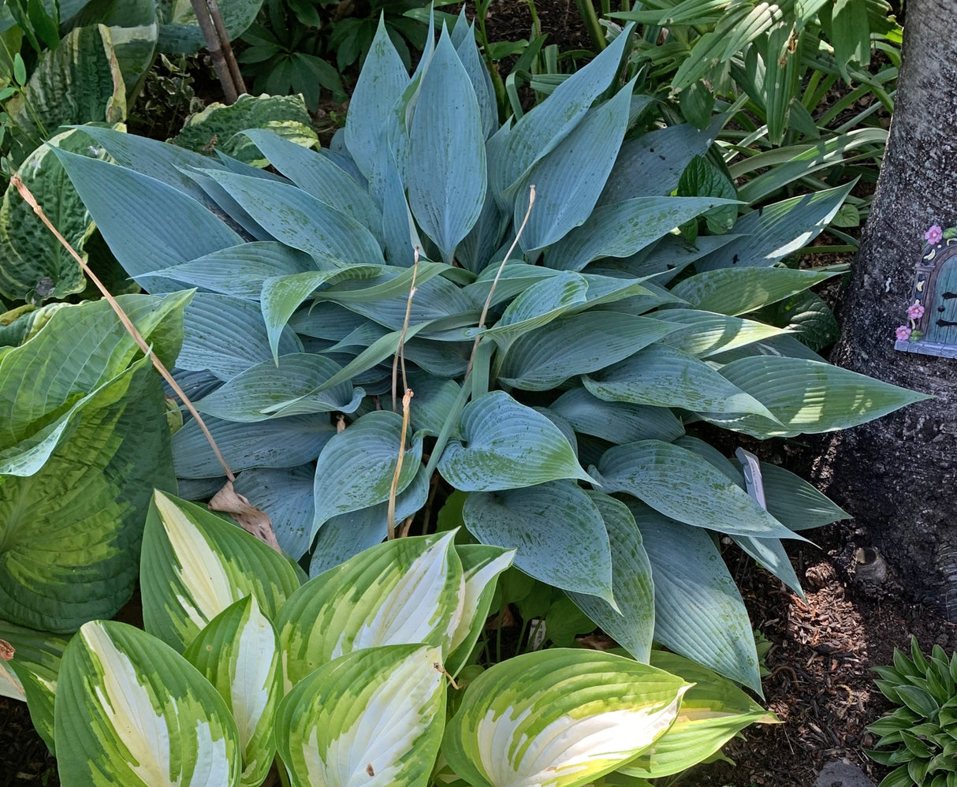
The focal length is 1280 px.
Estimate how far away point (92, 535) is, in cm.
123.7
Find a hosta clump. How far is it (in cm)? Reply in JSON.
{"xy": [505, 377], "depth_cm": 139.8}
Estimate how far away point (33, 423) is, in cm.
119.9
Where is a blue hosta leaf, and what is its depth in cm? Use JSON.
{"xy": [446, 152], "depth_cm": 146.7}
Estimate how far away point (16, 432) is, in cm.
119.7
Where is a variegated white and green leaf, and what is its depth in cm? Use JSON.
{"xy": [202, 570], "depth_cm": 121.2}
